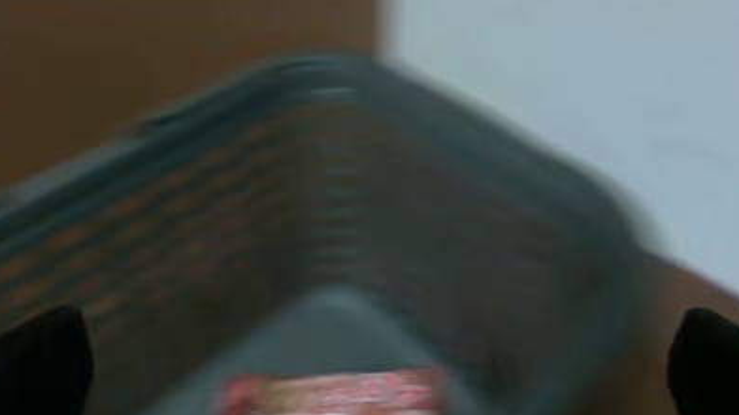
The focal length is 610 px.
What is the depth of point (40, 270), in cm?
38.0
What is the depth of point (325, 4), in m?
0.686
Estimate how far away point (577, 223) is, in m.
0.349
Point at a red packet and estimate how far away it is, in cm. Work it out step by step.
Position in the image: (374, 398)
Endpoints: (220, 406), (438, 397)
Span in the image = sqrt((438 - 220)**2 + (406 - 397)**2) = 218 px
Real span ~ 17.8 cm
Distance from the camera = focal length * real span / span in the image = 610 * 17.8 / 218 = 49.8 cm
